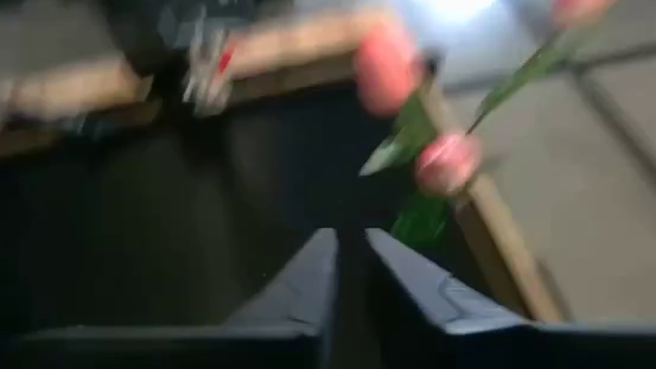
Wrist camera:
The surface at x=425, y=306 — depth?
64 mm

Depth to the surface at x=320, y=48, please.
694 mm

please estimate depth for the surface at x=210, y=235
520 mm

What depth would a depth sensor at the camera report for the surface at x=513, y=275?
456 mm

Depth of the surface at x=518, y=298 from the viewer?
444 mm

